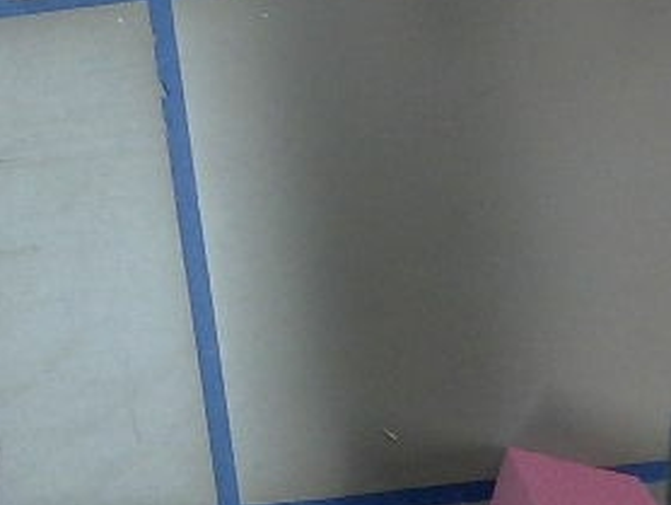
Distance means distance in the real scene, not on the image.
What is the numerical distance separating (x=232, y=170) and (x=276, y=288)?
0.181 feet

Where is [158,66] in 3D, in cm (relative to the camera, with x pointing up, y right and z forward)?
(7.7, -7.4, 46.2)

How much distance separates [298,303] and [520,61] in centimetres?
13.9

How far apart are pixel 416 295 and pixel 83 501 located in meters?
0.18

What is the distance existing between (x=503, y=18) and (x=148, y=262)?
181 millimetres

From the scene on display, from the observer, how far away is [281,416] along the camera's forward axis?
50.5cm

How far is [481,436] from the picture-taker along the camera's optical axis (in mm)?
511

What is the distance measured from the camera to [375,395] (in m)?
0.50

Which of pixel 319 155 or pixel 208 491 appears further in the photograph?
pixel 208 491

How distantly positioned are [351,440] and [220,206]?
0.12 metres

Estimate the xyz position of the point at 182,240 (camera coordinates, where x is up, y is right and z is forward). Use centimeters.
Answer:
(0.5, -6.6, 48.2)

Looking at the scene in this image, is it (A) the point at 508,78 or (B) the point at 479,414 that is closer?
(A) the point at 508,78

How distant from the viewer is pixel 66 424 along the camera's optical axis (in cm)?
50.2

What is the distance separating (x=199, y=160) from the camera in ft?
1.55

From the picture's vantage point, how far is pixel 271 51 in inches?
18.22

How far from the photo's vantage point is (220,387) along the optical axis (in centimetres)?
50.0

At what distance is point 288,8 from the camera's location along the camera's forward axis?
18.05 inches

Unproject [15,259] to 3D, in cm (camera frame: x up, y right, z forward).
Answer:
(-0.3, -13.8, 48.2)

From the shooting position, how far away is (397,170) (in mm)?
478

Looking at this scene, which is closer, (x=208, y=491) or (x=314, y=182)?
(x=314, y=182)

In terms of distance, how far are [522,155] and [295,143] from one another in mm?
95
